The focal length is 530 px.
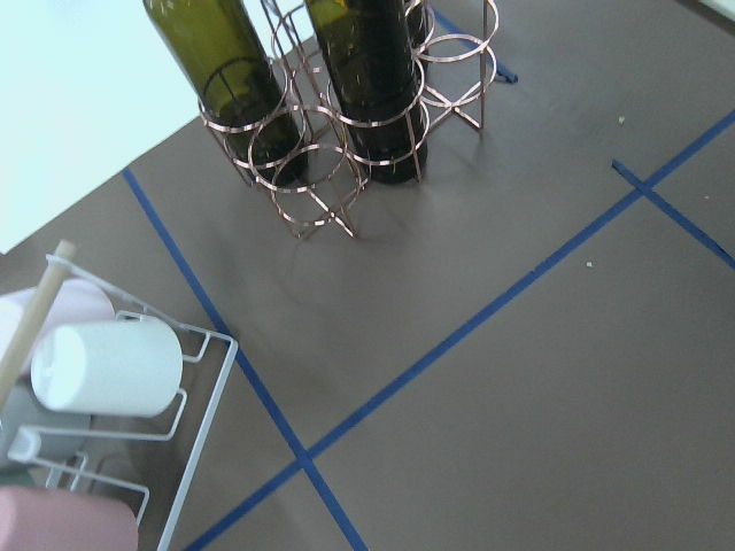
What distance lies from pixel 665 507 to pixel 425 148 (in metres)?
0.382

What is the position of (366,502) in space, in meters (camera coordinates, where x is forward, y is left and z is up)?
(0.447, 0.001, -0.187)

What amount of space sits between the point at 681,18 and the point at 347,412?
54.4 centimetres

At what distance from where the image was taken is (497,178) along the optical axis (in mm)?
539

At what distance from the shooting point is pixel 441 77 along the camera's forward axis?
1.956 feet

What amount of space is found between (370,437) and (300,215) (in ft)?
0.777

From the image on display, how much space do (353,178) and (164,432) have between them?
31.0 cm

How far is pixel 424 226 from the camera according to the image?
0.532 meters

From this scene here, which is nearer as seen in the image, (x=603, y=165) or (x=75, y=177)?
(x=603, y=165)

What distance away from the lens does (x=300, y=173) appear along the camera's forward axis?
22.63 inches

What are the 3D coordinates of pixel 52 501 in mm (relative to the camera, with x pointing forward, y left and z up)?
(361, 214, -151)

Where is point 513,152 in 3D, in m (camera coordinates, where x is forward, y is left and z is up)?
(0.547, -0.149, 0.130)

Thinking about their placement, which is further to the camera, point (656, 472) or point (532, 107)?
point (532, 107)

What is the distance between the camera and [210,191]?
0.590m

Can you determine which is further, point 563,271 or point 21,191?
point 21,191

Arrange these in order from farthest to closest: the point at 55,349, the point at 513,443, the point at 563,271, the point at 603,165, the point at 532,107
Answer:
the point at 532,107, the point at 603,165, the point at 563,271, the point at 513,443, the point at 55,349

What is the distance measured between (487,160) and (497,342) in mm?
192

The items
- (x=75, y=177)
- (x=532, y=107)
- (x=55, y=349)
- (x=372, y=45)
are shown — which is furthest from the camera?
(x=75, y=177)

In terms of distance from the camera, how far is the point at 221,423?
49.2 cm

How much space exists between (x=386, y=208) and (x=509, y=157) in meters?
0.135

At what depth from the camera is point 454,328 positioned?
489 mm

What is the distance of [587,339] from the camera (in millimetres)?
467

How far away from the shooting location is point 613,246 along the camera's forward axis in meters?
0.493
